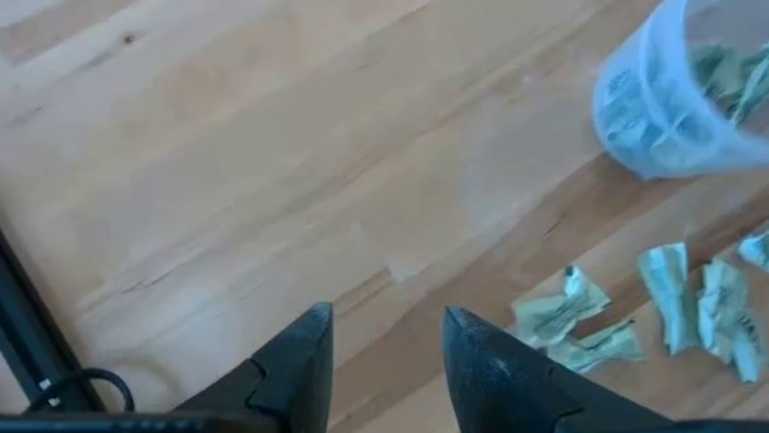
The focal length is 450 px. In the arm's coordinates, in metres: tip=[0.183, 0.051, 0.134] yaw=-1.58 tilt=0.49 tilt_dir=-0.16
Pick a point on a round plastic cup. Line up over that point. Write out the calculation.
Round plastic cup: pixel (666, 131)
Where the gripper would land: (352, 319)
Offset right in the picture ≈ 0.144 m
Offset up in the picture ≈ 0.087 m
Picture right, in the arm's axes = (cos(yaw), sin(yaw)) = (cos(-1.58), sin(-1.58)) = (-0.009, -1.000)
Picture up, in the arm's axes = (-sin(yaw), cos(yaw)) = (1.000, -0.009)
Move = offset right × picture right + offset up × picture up = 0.144 × (-0.009, -1.000) + 0.087 × (1.000, -0.009) = (0.086, -0.145) m
Goal = tip + move = (0.183, 0.051) + (0.086, -0.145) = (0.269, -0.094) m
Distance to move = √(0.086² + (-0.145)²) = 0.169 m
Lined up to begin with (within 0.02 m)? 0.169 ≥ 0.02, so no
